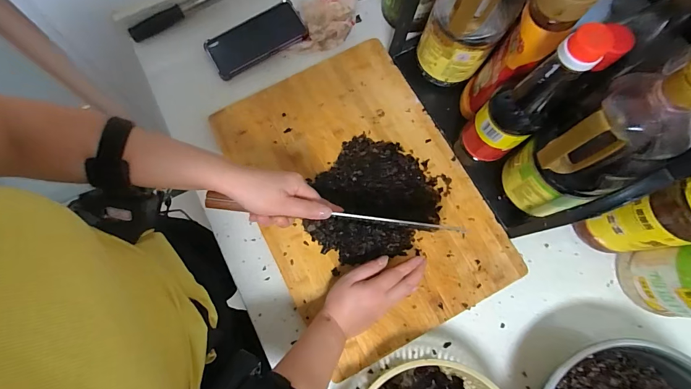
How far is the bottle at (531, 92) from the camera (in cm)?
40.5
